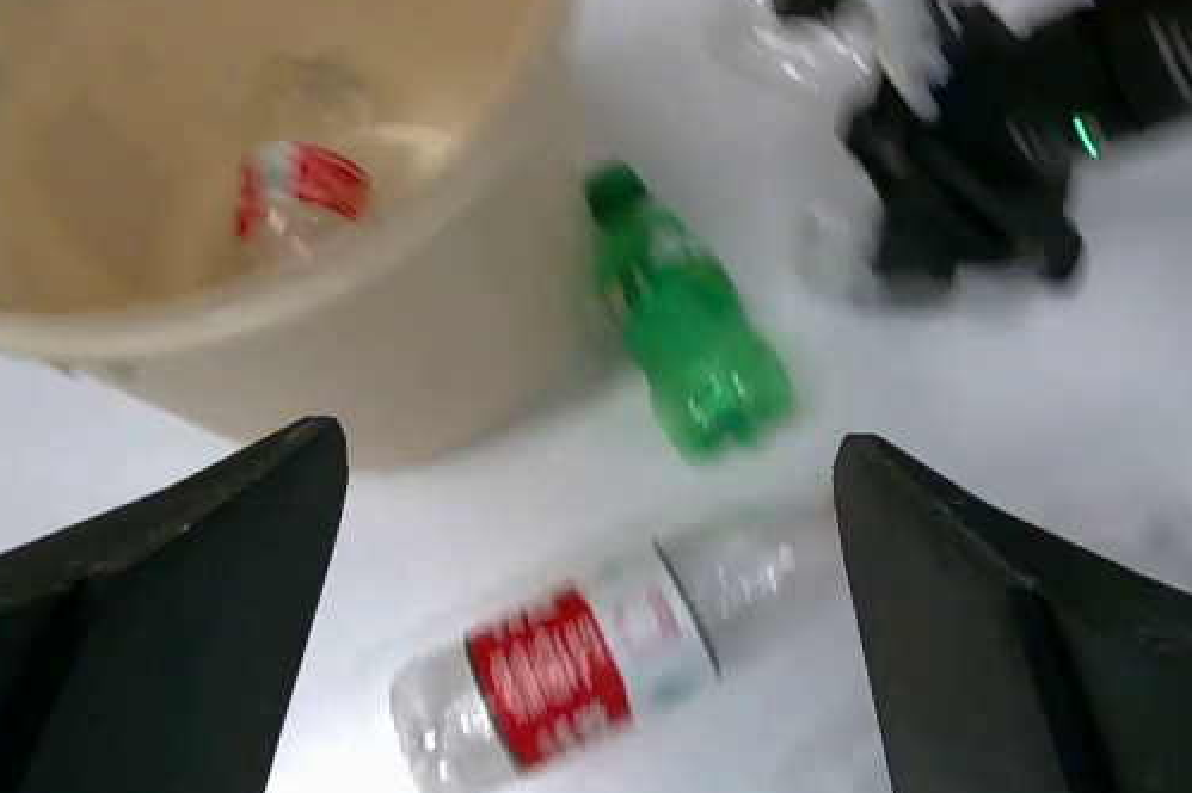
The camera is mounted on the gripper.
Is the green bottle near (x=722, y=390) too wide to be grasped by fingers that can open only to 0.1 m?
[1] No [2] Yes
1
Against the green bottle near (x=722, y=390), is the labelled bottle near (x=627, y=641) down or up in the picture?
[1] down [2] up
1
